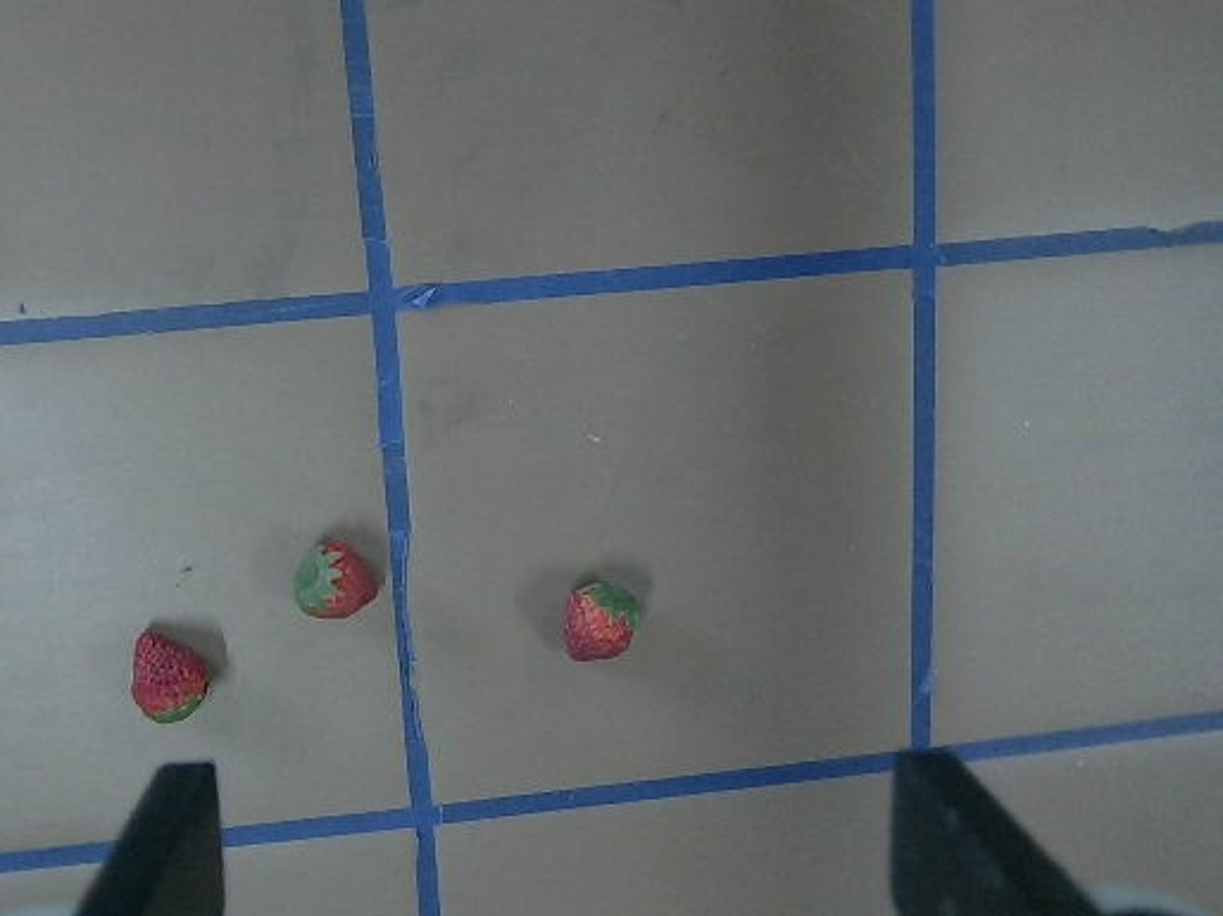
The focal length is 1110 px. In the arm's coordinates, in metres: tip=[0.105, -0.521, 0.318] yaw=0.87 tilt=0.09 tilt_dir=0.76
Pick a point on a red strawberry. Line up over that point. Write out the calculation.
Red strawberry: pixel (172, 679)
Spot straight below the gripper: (437, 437)
Error right in the picture ≈ -0.113 m
Error up in the picture ≈ -0.094 m
Picture right, in the arm's axes = (cos(yaw), sin(yaw)) = (cos(0.87), sin(0.87)) = (0.645, 0.764)
Picture up, in the arm's axes = (-sin(yaw), cos(yaw)) = (-0.764, 0.645)
Move = error right × picture right + error up × picture up = -0.113 × (0.645, 0.764) + (-0.094) × (-0.764, 0.645) = (-0.001, -0.147) m
New position = tip + move = (0.105, -0.521) + (-0.001, -0.147) = (0.104, -0.668) m
Distance to move = √((-0.001)² + (-0.147)²) = 0.147 m
Already lined up (within 0.02 m)? 0.147 ≥ 0.02, so no
